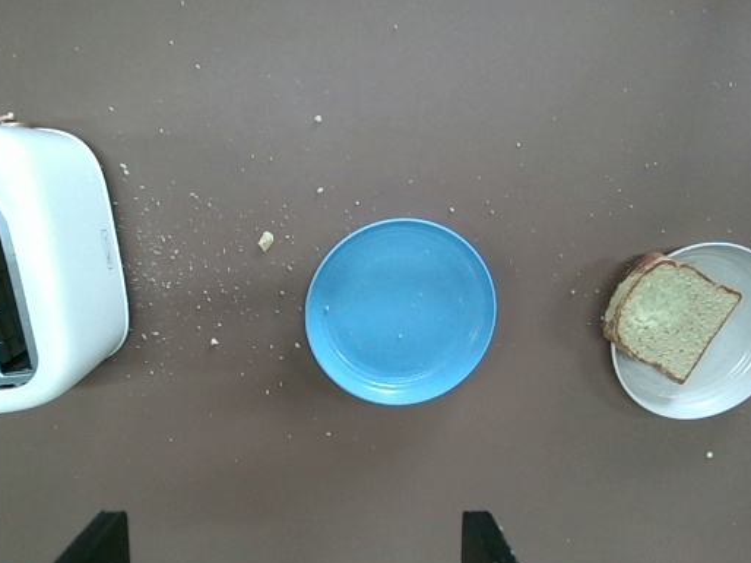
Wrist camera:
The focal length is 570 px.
* **end effector aim correction toward the toaster at (x=12, y=193) (millimetres; positive means right and down):** -223, -124
* **end effector aim correction toward the blue plate at (x=402, y=303) (millimetres; use signs: + is right and down):** 82, -30
* **the blue plate at (x=402, y=303) observed depth (millimetres):** 597
* **forward gripper travel left to the toaster at (x=12, y=193) (millimetres):** 254
